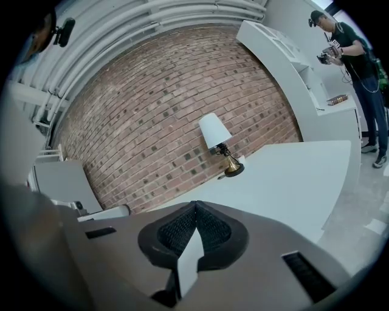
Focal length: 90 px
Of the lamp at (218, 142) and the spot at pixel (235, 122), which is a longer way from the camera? spot at pixel (235, 122)
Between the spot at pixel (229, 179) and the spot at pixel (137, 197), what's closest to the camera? spot at pixel (229, 179)
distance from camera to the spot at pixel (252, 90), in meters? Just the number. 0.648
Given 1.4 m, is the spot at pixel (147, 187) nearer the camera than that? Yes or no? yes
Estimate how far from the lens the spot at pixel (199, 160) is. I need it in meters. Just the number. 0.662
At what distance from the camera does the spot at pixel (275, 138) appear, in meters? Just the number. 0.682
